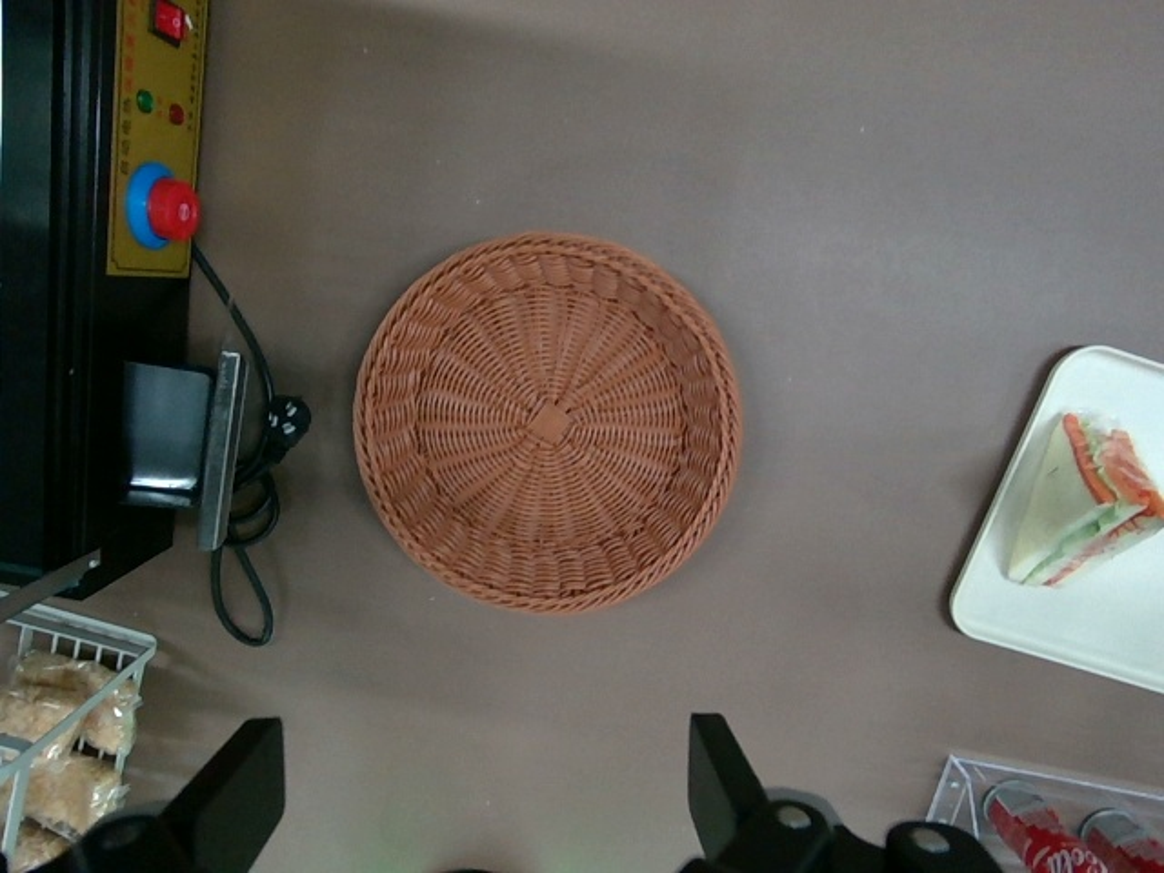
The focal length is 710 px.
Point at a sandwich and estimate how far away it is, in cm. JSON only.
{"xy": [1097, 504], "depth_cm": 50.5}
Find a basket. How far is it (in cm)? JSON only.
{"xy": [548, 395], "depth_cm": 56.5}
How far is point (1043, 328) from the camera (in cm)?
56.4
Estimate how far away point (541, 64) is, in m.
0.526
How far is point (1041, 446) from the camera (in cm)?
58.0
